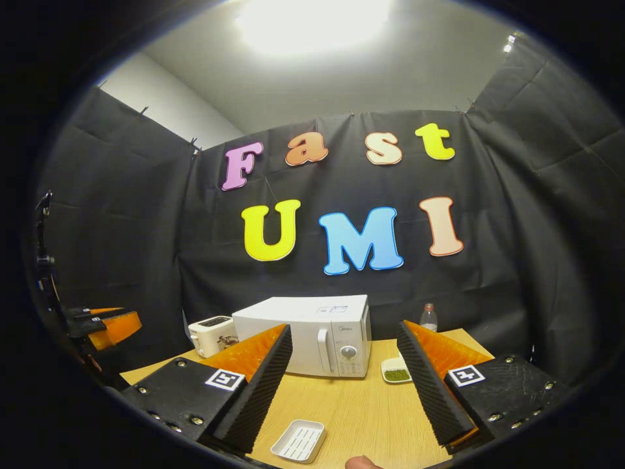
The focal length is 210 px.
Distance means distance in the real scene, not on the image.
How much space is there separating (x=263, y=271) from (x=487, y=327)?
108.6 centimetres

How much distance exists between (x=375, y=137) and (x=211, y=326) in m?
1.243

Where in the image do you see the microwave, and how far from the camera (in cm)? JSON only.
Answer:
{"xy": [306, 332], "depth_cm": 51.4}

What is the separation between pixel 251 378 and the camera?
0.241ft

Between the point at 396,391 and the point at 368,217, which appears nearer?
the point at 396,391

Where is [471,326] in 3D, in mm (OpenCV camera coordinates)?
(667, 456, 622)

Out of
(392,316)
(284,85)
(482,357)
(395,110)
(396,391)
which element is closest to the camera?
(482,357)

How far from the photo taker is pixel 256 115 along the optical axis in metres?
2.233

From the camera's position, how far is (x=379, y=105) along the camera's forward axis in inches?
79.32

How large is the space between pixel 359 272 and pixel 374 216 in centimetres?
28.4

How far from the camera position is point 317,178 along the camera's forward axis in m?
0.993

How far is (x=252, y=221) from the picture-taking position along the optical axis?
1.022 m

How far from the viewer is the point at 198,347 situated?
0.577 metres

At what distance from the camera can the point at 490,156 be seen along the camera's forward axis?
0.706m

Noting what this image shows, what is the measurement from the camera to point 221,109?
203.6cm

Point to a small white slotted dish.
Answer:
(298, 440)

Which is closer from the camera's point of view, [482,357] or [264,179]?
[482,357]

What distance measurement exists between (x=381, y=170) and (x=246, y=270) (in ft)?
2.798

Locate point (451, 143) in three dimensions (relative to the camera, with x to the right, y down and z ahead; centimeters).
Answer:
(72.4, -57.0, 84.0)
